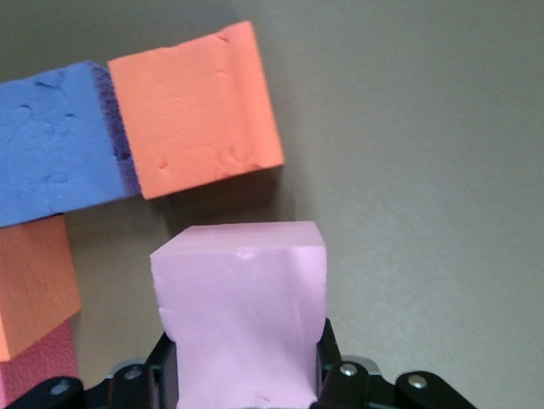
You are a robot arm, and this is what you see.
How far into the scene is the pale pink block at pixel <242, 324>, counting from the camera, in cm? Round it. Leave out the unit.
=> 14
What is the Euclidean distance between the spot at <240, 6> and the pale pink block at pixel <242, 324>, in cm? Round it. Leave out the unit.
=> 17
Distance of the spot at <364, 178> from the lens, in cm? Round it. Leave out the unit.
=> 21
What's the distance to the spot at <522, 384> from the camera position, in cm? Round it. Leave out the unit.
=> 22
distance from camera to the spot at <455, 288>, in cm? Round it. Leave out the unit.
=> 22
